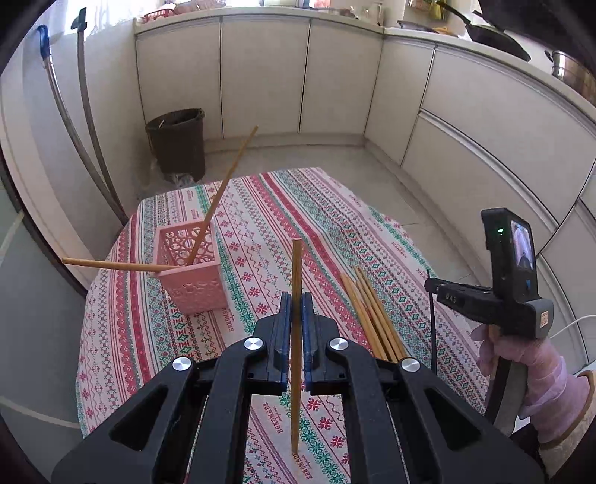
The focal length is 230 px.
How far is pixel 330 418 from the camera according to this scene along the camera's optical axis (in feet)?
0.682

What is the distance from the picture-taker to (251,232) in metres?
0.384

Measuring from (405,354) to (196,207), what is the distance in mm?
441

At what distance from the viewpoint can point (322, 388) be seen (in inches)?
2.48

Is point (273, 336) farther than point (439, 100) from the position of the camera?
No

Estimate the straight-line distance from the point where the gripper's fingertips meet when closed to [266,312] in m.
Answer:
0.183

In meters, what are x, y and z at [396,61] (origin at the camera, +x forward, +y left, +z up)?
(0.784, -0.480, 0.887)

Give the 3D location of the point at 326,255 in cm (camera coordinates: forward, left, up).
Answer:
(37.4, -4.6, -2.0)

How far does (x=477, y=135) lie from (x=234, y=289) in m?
0.862

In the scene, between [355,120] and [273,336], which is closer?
[273,336]

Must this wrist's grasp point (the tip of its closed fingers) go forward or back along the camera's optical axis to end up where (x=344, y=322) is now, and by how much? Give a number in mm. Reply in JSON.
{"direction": "forward", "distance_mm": 165}

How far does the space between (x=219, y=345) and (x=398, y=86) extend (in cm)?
121.1

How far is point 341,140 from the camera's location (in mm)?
1254

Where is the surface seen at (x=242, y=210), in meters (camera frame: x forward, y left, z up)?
(0.422, 0.104, 0.062)

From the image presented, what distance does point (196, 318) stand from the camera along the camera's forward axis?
280 mm

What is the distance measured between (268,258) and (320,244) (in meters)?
0.090

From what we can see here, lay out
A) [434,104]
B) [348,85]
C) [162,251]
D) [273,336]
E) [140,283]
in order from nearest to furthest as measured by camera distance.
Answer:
1. [273,336]
2. [162,251]
3. [140,283]
4. [434,104]
5. [348,85]

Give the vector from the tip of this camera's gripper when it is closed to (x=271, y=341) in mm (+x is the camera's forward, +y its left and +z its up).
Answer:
(-48, 10, -3)

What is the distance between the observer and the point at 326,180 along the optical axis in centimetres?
52.0

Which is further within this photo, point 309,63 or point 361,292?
point 309,63

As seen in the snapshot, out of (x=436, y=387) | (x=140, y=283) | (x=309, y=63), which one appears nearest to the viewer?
(x=436, y=387)

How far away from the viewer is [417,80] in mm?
718

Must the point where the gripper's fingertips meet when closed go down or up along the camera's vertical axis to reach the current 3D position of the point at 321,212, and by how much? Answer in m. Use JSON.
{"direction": "up", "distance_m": 0.093}

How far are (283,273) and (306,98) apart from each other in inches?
40.34

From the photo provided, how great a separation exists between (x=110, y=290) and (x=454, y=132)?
1086 mm

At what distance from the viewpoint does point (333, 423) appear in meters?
0.204

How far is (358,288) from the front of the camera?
1.099 feet
